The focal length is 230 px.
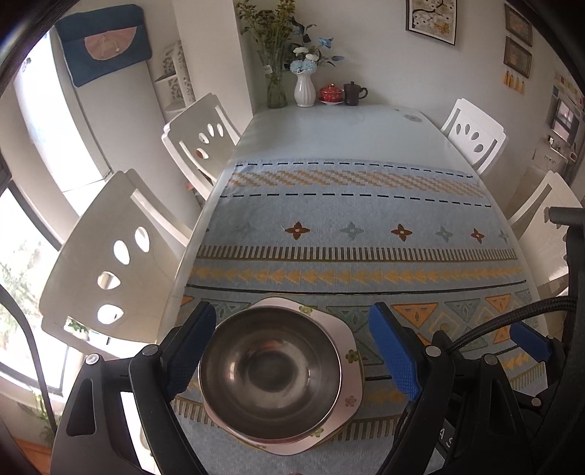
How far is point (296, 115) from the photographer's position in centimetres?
78.4

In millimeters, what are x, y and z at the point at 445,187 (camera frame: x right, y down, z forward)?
(396, -143, 462)

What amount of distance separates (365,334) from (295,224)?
9.13 inches

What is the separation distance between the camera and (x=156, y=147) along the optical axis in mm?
958

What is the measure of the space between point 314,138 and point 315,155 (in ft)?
0.36

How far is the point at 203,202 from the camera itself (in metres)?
1.44

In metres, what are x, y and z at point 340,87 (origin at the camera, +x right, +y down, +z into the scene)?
(0.228, -0.712, 0.826)

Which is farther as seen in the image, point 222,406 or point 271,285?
point 271,285

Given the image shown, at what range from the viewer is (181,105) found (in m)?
0.80

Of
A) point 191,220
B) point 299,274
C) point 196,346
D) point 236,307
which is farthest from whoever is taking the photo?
point 191,220

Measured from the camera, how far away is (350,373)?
0.21 meters

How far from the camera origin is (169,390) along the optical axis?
0.202 feet

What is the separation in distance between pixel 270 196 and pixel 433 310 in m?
0.39

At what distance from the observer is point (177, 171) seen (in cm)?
118.2

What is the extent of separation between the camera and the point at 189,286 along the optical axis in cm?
35.5

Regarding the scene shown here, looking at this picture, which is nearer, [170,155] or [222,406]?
[222,406]

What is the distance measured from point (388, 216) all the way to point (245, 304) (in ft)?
1.03

